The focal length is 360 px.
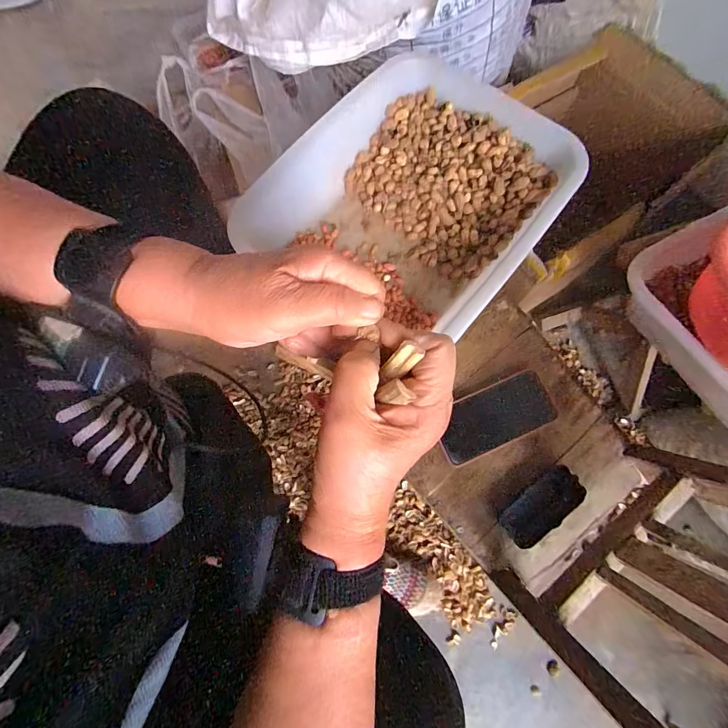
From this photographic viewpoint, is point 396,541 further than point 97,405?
Yes

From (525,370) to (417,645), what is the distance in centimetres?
35.6

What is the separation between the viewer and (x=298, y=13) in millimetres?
507

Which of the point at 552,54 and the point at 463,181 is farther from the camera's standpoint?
the point at 552,54

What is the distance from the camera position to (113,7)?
1159 mm

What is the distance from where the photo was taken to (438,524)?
728mm

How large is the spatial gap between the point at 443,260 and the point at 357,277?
305 mm

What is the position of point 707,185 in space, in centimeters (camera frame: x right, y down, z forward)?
(61.0, -31.7, 64.4)

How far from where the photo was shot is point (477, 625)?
702 millimetres

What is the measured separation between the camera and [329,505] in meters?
0.205

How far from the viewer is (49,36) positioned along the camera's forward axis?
1.234 meters

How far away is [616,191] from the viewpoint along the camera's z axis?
29.39 inches

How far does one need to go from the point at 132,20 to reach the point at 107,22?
0.295 ft

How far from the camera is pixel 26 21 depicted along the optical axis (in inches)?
46.72

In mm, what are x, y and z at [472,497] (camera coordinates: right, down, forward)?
(144, 177, 480)

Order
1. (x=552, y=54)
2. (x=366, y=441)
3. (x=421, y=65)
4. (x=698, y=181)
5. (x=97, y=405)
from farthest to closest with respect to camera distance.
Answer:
(x=552, y=54)
(x=698, y=181)
(x=421, y=65)
(x=97, y=405)
(x=366, y=441)

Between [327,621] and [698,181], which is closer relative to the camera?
[327,621]

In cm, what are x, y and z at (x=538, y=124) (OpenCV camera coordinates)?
(22.3, -30.6, 46.4)

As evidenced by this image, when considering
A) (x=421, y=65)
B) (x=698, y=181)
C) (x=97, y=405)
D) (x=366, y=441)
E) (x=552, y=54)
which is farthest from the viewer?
(x=552, y=54)

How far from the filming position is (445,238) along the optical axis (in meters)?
0.488

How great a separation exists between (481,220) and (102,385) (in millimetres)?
460

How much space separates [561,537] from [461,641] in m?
0.369

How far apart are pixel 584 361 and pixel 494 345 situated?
43.2 cm
